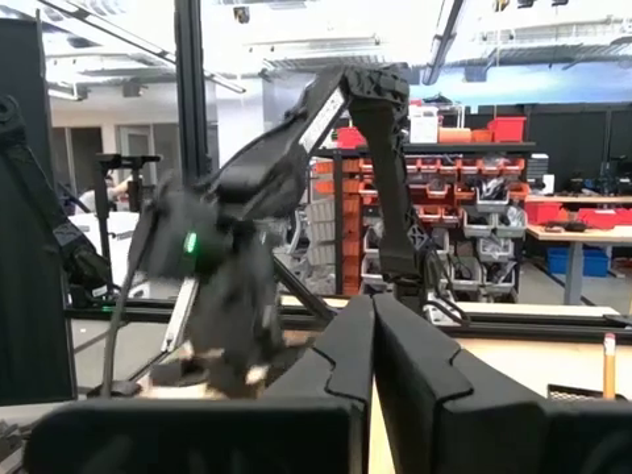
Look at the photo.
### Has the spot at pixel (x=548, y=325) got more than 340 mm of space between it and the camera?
Yes.

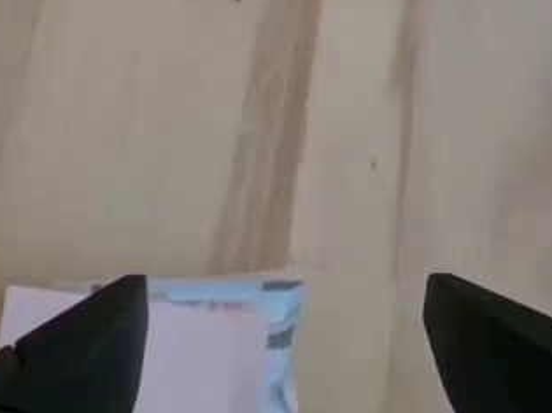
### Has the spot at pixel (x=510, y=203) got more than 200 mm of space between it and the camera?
Yes.

